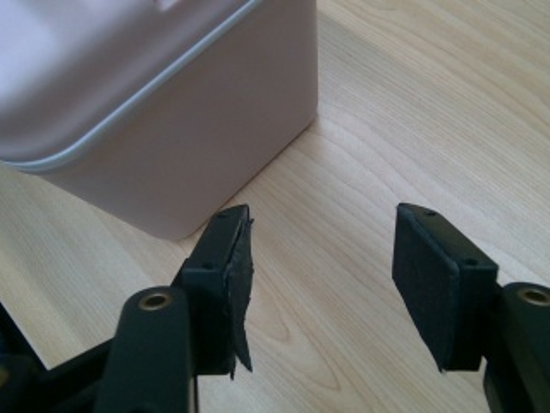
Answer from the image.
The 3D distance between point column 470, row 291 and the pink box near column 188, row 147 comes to 14.2 centimetres.
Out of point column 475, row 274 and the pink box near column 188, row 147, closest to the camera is point column 475, row 274.
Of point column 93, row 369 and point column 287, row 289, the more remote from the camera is point column 287, row 289.
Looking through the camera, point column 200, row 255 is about 7.9 centimetres away.
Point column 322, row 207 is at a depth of 24.8 centimetres.
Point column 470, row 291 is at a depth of 6.9 centimetres.
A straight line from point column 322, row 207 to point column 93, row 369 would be 19.6 centimetres long.
